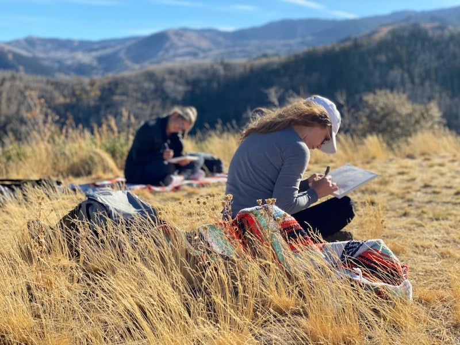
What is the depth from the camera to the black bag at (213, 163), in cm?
582.8
